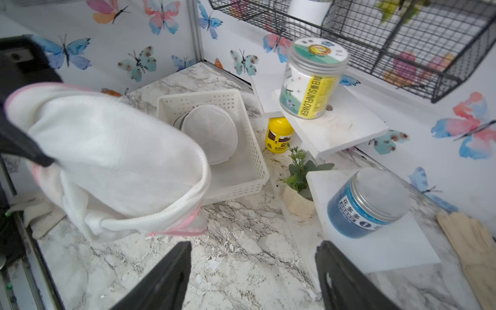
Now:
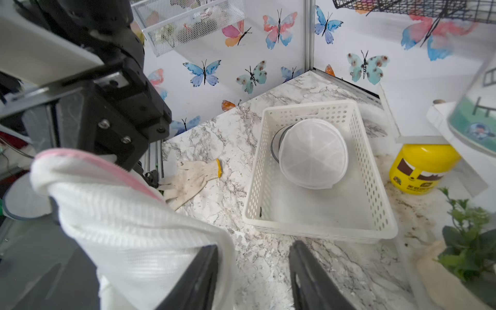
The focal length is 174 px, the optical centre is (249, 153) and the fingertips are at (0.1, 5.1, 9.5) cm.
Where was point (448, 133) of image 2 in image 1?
[280, 106]
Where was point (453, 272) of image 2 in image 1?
[293, 187]
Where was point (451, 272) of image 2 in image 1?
[292, 188]
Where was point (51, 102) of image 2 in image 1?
out of view
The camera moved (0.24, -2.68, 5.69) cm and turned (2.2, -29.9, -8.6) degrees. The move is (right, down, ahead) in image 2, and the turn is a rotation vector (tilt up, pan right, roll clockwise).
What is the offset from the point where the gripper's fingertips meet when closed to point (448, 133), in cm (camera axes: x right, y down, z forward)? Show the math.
In image 1: (280, 106)
Lens distortion: small
With the camera's turn undone = (280, 106) rotated by (-2.2, 29.9, 8.6) degrees = (403, 115)
Disparity in x = 403 − 448 = -45 px
Pixels from centre = 403 − 249 = 154 px
Depth = (focal length × move right − pixels from centre × move ahead) ÷ disparity = (174 × 0.24 − 154 × 5.69) ÷ (-45) = (41.76 − 876.26) ÷ (-45) = -834.5 ÷ (-45) = 18.5 cm
Right of the camera = (x − centre x) × depth ÷ focal length = (448 − 249) × 18.5 ÷ 174 = 21.2 cm
Down from the camera = (y − centre y) × depth ÷ focal length = (133 − 153) × 18.5 ÷ 174 = -2.1 cm
Offset = (right, down, depth) − fingertips = (21.2, -2.1, 18.5) − (0.1, 5.1, 9.5) = (21.1, -7.2, 9.0) cm
Between the fingers? no
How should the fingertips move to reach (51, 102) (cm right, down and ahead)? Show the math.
In image 1: out of view, so can't triangulate
Depth by eye ≈ 10.9 cm
Right of the camera ≈ -12.5 cm
Down from the camera ≈ -3.0 cm
Offset = (right, down, depth) − fingertips = (-12.5, -3.0, 10.9) − (0.1, 5.1, 9.5) = (-12.6, -8.1, 1.4) cm
Between the fingers? no
